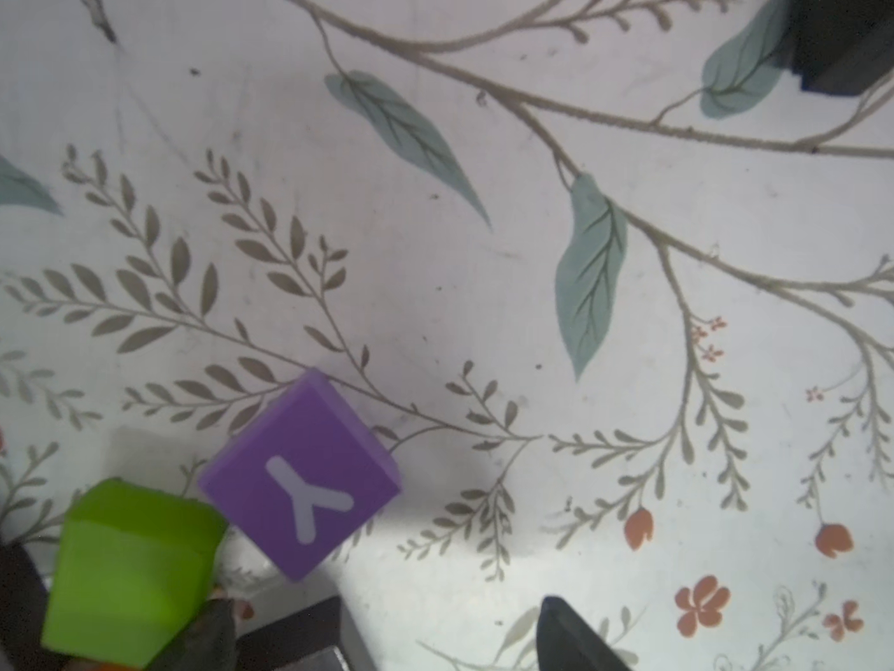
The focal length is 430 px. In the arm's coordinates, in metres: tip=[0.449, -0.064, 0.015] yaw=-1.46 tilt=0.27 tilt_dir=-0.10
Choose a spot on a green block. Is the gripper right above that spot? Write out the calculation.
Green block: at (133, 569)
Going straight down, the gripper lands at: (393, 572)
Error right in the image ≈ -0.054 m
Error up in the image ≈ 0.016 m
Image right, in the arm's axes = (cos(yaw), sin(yaw)) = (cos(-1.46), sin(-1.46)) = (0.111, -0.994)
Image up, in the arm's axes = (-sin(yaw), cos(yaw)) = (0.994, 0.111)
Move = error right * image right + error up * image up = -0.054 * (0.111, -0.994) + 0.016 * (0.994, 0.111) = (0.010, 0.055) m
New position = tip + move = (0.449, -0.064) + (0.010, 0.055) = (0.459, -0.009) m
Length of the move = sqrt(0.010^2 + 0.055^2) = 0.056 m
Lined up (within 0.02 m)? 0.056 >= 0.02, so no
